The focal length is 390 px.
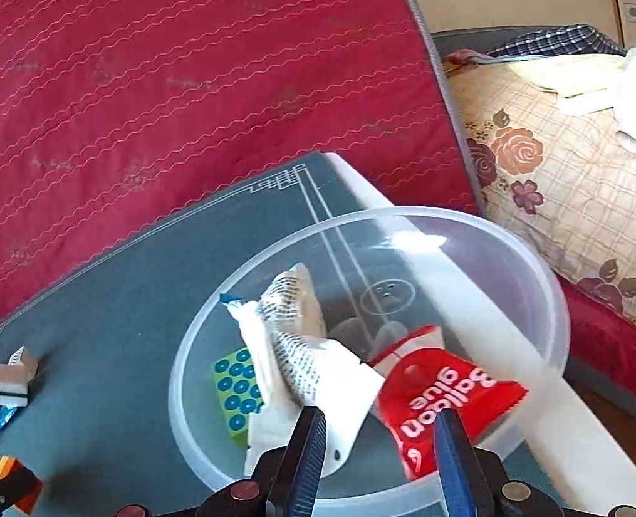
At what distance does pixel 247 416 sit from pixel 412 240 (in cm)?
17.2

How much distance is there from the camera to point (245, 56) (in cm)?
65.5

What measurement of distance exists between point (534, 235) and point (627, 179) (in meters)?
0.259

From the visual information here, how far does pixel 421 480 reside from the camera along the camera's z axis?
12.3 cm

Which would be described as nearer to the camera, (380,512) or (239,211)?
(380,512)

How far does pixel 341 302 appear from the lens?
0.270m

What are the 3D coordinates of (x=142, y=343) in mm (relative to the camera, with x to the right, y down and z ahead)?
(-164, 71, 326)

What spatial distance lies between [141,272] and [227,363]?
0.941ft

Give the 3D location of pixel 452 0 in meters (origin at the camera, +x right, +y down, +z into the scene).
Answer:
(0.587, -1.313, 1.527)

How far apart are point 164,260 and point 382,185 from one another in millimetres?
439

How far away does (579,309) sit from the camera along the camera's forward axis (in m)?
0.706

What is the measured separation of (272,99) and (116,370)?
547 millimetres

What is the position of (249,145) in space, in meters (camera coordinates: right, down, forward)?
(-0.130, -0.209, 0.687)

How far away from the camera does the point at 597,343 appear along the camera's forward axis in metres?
0.675

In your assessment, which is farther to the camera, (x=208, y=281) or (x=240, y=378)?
(x=208, y=281)

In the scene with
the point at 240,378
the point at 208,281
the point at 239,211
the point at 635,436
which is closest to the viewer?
the point at 240,378

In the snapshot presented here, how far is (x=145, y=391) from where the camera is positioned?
10.50 inches

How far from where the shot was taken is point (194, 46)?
63.8 centimetres

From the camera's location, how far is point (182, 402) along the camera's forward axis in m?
0.199

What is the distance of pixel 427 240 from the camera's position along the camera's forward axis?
0.275 metres

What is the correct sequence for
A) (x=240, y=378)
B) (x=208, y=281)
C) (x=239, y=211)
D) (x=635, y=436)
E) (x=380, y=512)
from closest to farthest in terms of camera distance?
(x=380, y=512) < (x=240, y=378) < (x=208, y=281) < (x=239, y=211) < (x=635, y=436)

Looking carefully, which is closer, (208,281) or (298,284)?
(298,284)

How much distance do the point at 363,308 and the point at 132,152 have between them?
60.8cm
